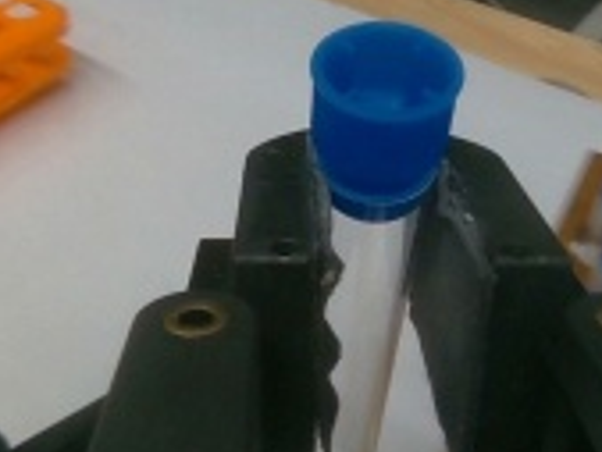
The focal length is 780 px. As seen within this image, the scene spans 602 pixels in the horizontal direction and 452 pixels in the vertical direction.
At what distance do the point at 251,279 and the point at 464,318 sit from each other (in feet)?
0.076

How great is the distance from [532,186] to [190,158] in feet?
0.556

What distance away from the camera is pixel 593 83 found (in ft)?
1.570

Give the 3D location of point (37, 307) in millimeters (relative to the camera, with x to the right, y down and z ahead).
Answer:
(-108, 33, 318)

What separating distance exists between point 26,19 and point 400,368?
25.2 centimetres

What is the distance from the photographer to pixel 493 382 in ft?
0.266

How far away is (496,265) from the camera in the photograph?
0.076m

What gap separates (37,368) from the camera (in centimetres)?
29.7

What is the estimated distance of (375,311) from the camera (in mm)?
96

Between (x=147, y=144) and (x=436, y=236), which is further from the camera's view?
(x=147, y=144)

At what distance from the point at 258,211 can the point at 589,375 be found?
0.121 feet

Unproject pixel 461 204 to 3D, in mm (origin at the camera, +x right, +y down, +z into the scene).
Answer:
(18, -3, 87)

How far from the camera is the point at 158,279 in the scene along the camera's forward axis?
330mm

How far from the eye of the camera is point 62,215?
0.355 m

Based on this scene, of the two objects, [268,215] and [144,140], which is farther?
[144,140]

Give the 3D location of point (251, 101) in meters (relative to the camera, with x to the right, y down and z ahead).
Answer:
(-0.027, -0.069, 0.421)

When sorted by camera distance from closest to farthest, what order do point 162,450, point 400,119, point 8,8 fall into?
point 162,450 → point 400,119 → point 8,8

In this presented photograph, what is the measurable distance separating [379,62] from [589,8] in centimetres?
183.4

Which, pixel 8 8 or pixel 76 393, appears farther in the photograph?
pixel 8 8

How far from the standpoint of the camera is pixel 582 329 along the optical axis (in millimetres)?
72

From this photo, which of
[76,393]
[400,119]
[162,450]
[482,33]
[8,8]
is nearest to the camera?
[162,450]

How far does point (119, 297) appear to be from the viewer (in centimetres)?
32.3
